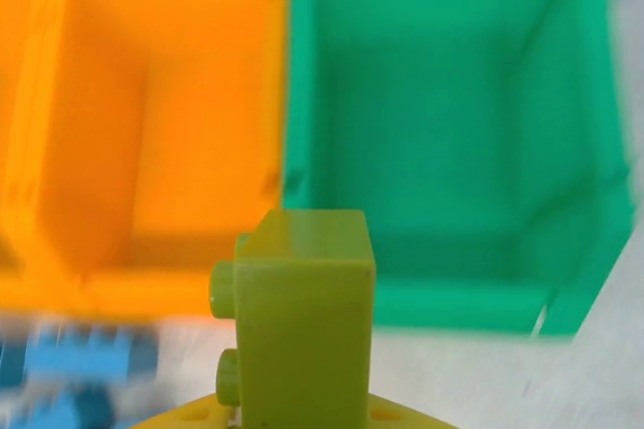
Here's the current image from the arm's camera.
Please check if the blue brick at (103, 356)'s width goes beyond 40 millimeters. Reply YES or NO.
NO

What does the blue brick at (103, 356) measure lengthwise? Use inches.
2.7

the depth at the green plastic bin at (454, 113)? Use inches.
9.4

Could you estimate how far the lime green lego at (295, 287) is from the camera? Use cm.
5.5

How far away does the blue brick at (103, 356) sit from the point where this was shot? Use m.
0.229

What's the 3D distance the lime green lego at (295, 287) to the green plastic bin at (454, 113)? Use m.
0.221

